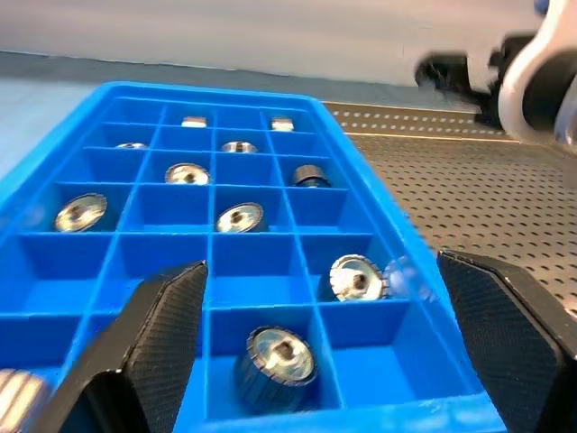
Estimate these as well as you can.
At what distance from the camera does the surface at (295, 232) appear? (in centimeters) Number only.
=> 24
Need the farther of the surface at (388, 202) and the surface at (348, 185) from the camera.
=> surface at (348, 185)
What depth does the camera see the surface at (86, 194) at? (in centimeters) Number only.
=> 24
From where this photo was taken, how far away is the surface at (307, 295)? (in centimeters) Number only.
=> 20
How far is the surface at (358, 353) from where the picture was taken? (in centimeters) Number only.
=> 20
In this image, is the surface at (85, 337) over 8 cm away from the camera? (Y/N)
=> Y
